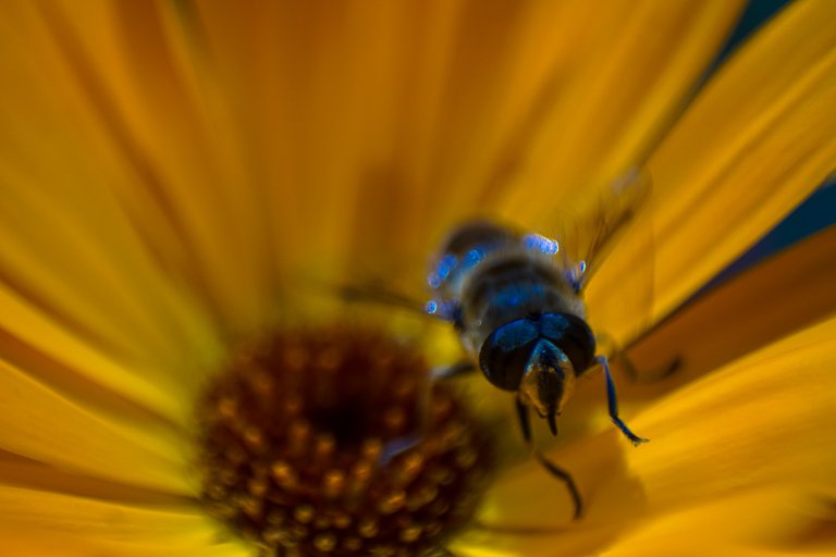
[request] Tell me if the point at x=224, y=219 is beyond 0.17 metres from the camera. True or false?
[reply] False.
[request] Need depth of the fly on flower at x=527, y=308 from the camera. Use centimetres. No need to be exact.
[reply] About 6 centimetres from the camera.
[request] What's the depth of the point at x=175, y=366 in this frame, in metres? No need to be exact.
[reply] Roughly 0.08 metres.
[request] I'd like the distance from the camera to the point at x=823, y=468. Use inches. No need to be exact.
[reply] Roughly 2 inches from the viewpoint.
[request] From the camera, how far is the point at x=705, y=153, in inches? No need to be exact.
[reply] I'd say 3 inches.
